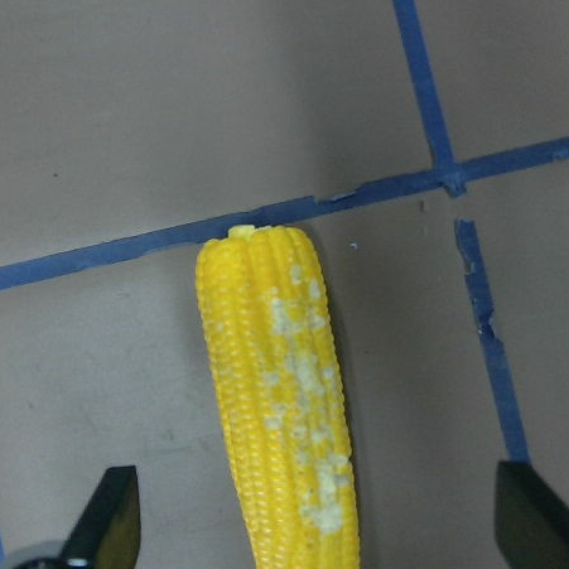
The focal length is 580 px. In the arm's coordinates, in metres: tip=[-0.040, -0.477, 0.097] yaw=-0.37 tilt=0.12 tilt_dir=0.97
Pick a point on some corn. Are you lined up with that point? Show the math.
Corn: at (284, 405)
Where the gripper would land: (296, 422)
Offset right in the picture ≈ -0.005 m
Offset up in the picture ≈ 0.007 m
Picture right, in the arm's axes = (cos(yaw), sin(yaw)) = (cos(-0.37), sin(-0.37)) = (0.932, -0.362)
Picture up, in the arm's axes = (-sin(yaw), cos(yaw)) = (0.362, 0.932)
Move = offset right · picture right + offset up · picture up = -0.005 · (0.932, -0.362) + 0.007 · (0.362, 0.932) = (-0.002, 0.008) m
New position = tip + move = (-0.040, -0.477) + (-0.002, 0.008) = (-0.042, -0.469) m
Length of the move = √((-0.002)² + 0.008²) = 0.008 m
Lined up (within 0.02 m)? 0.008 < 0.02, so yes
